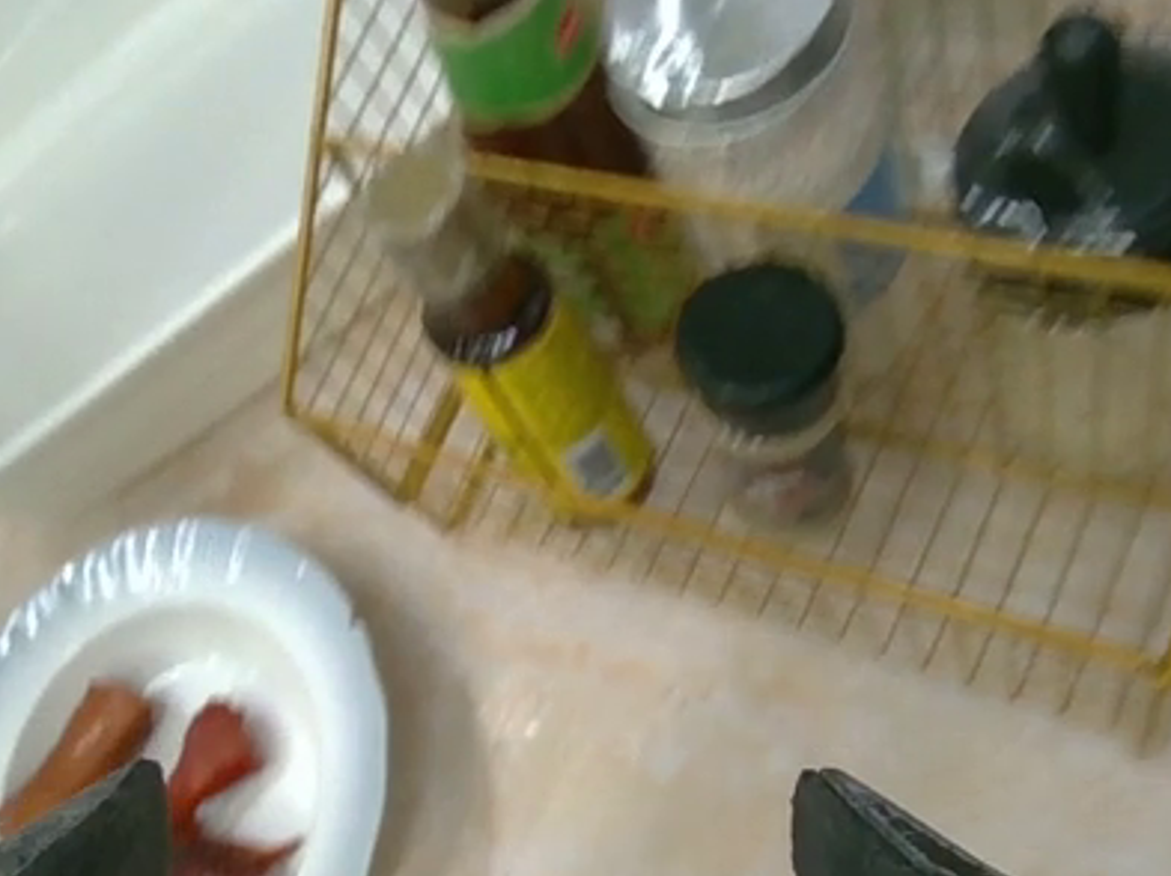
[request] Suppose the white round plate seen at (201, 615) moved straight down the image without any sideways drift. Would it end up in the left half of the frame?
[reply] Yes.
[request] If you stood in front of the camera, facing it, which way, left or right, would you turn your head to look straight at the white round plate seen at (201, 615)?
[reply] Right.
